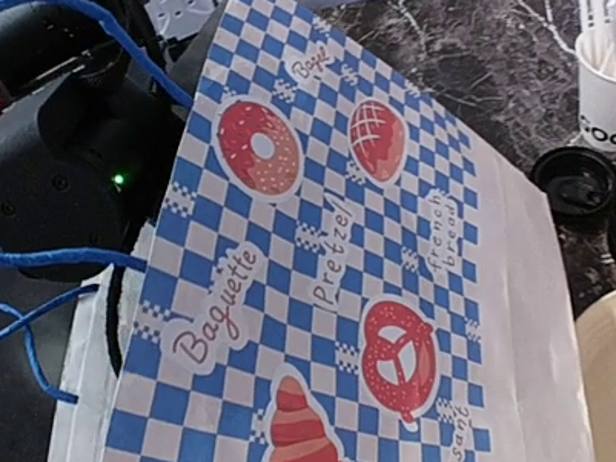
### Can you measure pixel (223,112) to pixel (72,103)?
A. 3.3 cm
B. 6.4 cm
B

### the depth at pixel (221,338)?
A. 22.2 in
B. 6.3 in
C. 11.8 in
B

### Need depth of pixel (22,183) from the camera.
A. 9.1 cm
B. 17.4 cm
B

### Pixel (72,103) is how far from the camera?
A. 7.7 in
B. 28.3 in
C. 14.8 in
A

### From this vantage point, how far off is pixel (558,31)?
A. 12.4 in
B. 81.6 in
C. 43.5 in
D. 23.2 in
D

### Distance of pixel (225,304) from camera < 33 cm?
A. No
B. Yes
B

